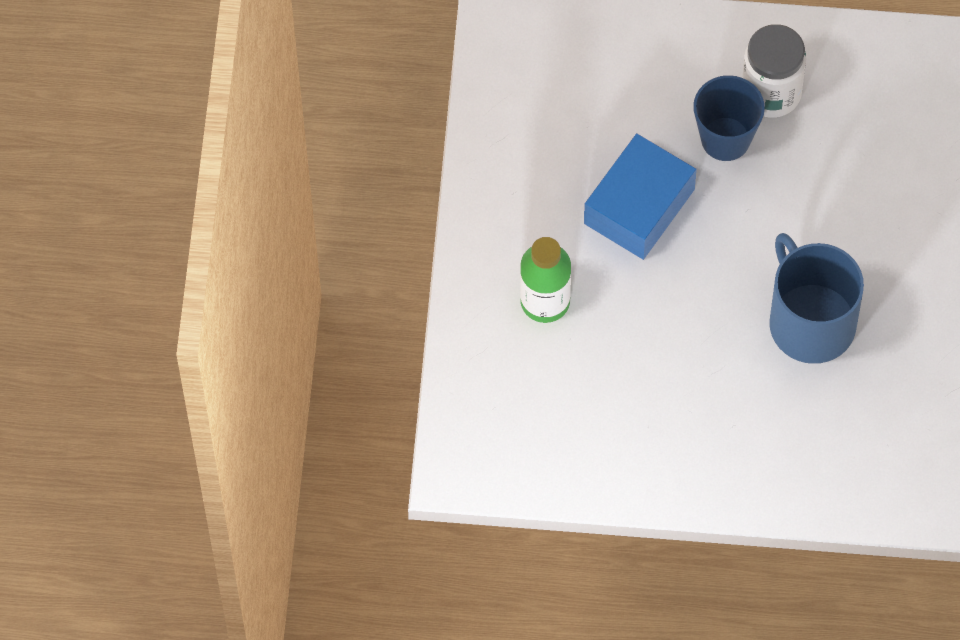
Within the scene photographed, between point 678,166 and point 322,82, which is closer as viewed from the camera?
point 678,166

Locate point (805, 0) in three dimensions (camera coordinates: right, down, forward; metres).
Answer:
(0.428, -0.420, 5.637)

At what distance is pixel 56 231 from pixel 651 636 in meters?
0.936

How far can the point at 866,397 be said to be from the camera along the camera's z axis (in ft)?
14.563

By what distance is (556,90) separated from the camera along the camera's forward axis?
458.5 cm

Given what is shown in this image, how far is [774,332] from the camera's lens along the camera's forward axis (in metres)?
4.449

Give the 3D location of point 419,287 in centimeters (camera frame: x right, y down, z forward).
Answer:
(-7.7, -4.1, 547.4)

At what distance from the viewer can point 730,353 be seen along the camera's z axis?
4460 mm

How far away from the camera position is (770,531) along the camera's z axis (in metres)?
4.380

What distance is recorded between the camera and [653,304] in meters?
4.483

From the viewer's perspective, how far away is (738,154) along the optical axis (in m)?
4.536

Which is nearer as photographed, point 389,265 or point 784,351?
point 784,351

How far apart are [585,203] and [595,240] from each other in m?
0.056

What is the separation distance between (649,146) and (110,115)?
1.265m

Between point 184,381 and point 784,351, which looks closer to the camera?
point 184,381

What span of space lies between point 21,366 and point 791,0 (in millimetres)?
1119

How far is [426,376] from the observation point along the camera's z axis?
14.607ft
